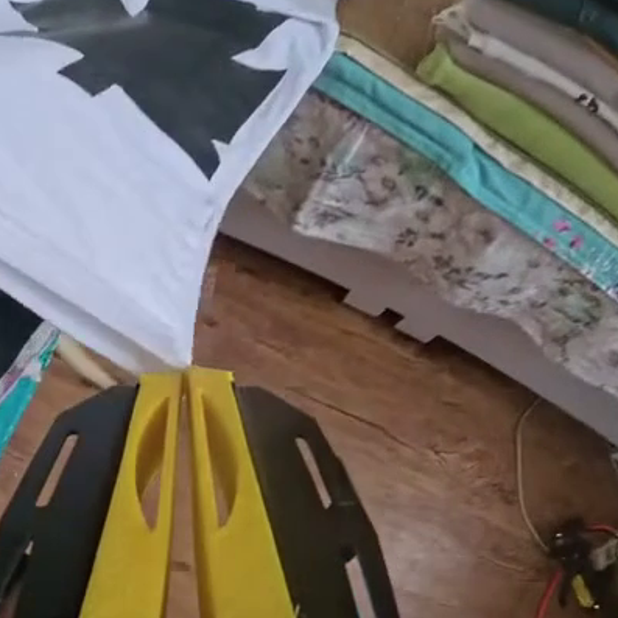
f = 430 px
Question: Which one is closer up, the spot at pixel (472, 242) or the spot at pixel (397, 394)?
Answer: The spot at pixel (472, 242).

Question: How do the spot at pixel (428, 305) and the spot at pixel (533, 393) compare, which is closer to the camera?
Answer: The spot at pixel (428, 305).

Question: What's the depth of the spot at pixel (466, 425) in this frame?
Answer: About 1.35 m.

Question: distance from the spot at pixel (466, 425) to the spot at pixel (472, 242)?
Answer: About 0.74 m.

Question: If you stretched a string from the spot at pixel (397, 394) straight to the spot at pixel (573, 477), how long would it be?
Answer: About 0.81 m.

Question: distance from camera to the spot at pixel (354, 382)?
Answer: About 1.29 m.

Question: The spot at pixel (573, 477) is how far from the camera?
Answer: About 1.43 m.

